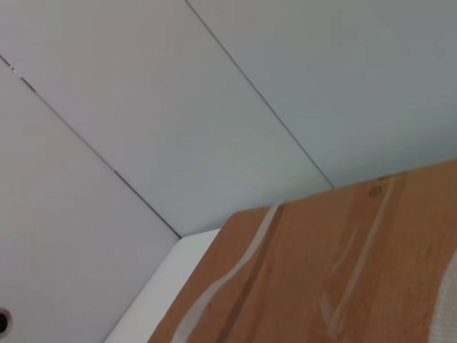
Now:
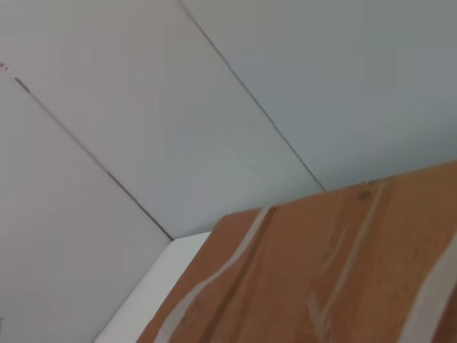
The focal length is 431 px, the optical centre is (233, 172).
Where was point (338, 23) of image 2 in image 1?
[344, 16]
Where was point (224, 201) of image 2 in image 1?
[232, 199]
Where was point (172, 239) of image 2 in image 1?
[180, 237]
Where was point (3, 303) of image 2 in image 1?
[15, 304]
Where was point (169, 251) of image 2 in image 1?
[177, 249]
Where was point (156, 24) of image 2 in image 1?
[160, 23]
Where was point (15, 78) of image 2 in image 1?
[21, 78]
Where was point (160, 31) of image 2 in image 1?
[164, 30]
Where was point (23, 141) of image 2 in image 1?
[31, 143]
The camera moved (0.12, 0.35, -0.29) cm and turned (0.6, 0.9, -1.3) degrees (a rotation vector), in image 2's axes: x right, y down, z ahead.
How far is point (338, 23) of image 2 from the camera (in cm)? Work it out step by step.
In image 1: (344, 16)
Lens distortion: small
Corrected for the turn = (344, 16) rotated by (-0.6, -0.9, 1.3) degrees = (340, 24)
Shift in x = 340 − 338 = 2 px, too small to triangulate
Depth ≈ 51.5 cm
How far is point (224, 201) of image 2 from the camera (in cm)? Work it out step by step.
In image 1: (232, 199)
Lens distortion: small
Corrected for the turn = (232, 199) rotated by (-0.6, -0.9, 1.3) degrees = (225, 203)
Shift in y = 203 − 201 = 2 px, too small to triangulate
Depth ≈ 87.0 cm
